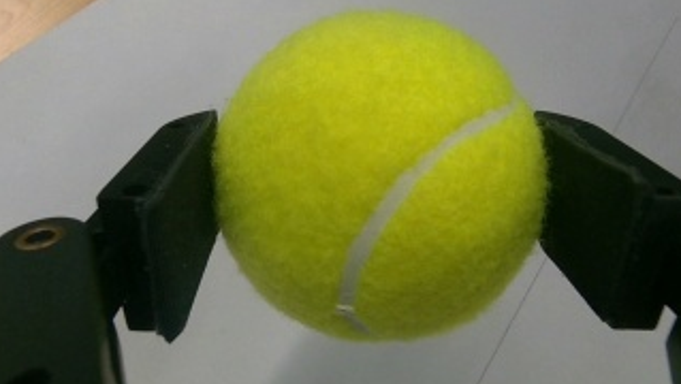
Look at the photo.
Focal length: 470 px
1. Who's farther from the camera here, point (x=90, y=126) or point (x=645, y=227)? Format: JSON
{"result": "point (x=90, y=126)"}
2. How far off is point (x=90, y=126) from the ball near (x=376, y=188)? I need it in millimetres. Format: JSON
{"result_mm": 228}
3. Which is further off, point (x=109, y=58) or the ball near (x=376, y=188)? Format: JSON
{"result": "point (x=109, y=58)"}
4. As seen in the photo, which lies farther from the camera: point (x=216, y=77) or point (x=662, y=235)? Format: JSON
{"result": "point (x=216, y=77)"}
